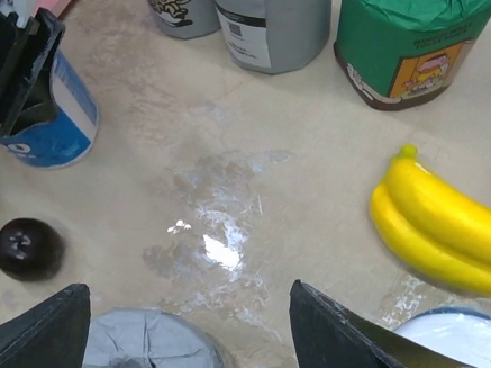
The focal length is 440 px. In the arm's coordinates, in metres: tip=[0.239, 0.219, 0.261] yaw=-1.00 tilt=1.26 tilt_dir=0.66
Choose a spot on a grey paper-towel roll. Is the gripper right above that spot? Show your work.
Grey paper-towel roll: pixel (274, 2)
Where the gripper would land: (263, 361)
Error right in the image ≈ 0.036 m
Error up in the image ≈ 0.276 m
Image right, in the arm's axes = (cos(yaw), sin(yaw)) = (cos(-1.00), sin(-1.00)) = (0.540, -0.841)
Image up, in the arm's axes = (-sin(yaw), cos(yaw)) = (0.841, 0.540)
Move = error right * image right + error up * image up = 0.036 * (0.540, -0.841) + 0.276 * (0.841, 0.540) = (0.252, 0.119) m
Target = tip + move = (0.239, 0.219) + (0.252, 0.119) = (0.491, 0.338) m
Length of the move = sqrt(0.252^2 + 0.119^2) = 0.279 m
Lined up (within 0.02 m)? 0.279 >= 0.02, so no
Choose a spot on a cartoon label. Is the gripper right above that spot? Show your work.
Cartoon label: pixel (244, 33)
Where the gripper would land: (263, 361)
Error right in the image ≈ 0.006 m (measured parallel to the ground, though from here the point appears left of the landing spot)
Error up in the image ≈ 0.285 m
Image right, in the arm's axes = (cos(yaw), sin(yaw)) = (cos(-1.00), sin(-1.00)) = (0.540, -0.841)
Image up, in the arm's axes = (-sin(yaw), cos(yaw)) = (0.841, 0.540)
Move = error right * image right + error up * image up = 0.006 * (0.540, -0.841) + 0.285 * (0.841, 0.540) = (0.243, 0.149) m
Target = tip + move = (0.239, 0.219) + (0.243, 0.149) = (0.482, 0.368) m
Length of the move = sqrt(0.243^2 + 0.149^2) = 0.285 m
Lined up (within 0.02 m)? 0.285 >= 0.02, so no
